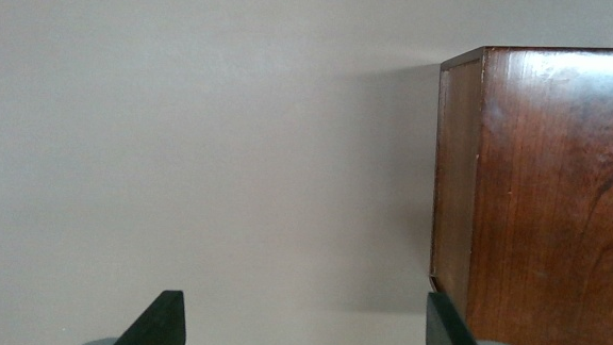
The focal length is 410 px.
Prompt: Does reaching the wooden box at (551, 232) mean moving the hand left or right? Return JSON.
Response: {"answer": "right"}

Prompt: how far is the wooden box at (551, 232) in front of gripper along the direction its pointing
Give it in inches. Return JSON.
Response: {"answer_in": 10.7}

